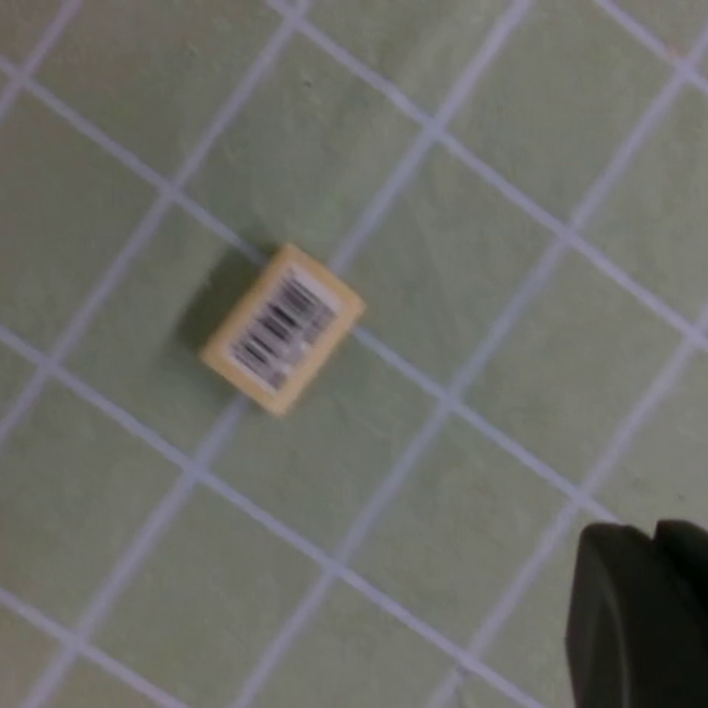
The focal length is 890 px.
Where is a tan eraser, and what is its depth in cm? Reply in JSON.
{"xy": [282, 331], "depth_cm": 21.7}
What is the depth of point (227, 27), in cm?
21.4
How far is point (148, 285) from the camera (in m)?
0.214
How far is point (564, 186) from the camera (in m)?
0.227
